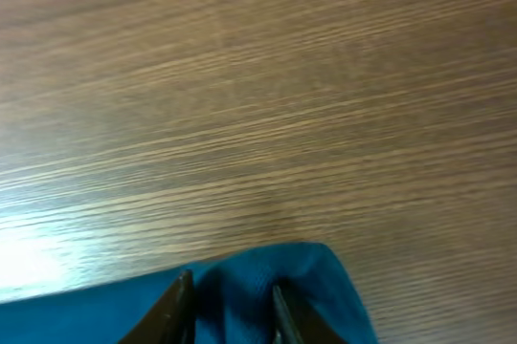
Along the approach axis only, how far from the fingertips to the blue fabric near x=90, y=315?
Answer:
About 3.6 cm along the axis.
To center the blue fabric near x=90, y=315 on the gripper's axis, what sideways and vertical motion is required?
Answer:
Move 7.2 cm to the left and 5.7 cm down.
